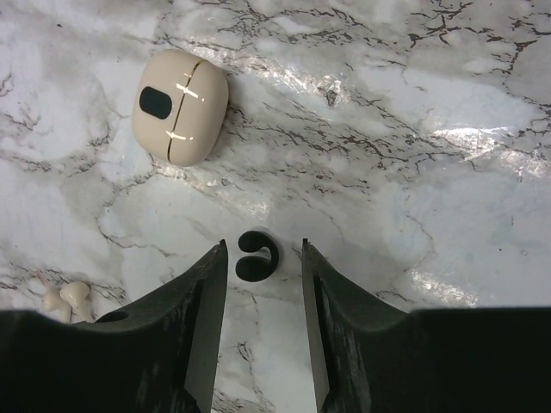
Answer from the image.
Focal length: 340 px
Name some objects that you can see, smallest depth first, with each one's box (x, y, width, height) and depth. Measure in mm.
- beige earbud case: [132, 50, 96, 116]; 156 mm
- black ear cuff: [236, 231, 43, 51]; 186 mm
- beige earbud: [60, 281, 33, 42]; 216 mm
- beige earbud: [42, 288, 29, 36]; 224 mm

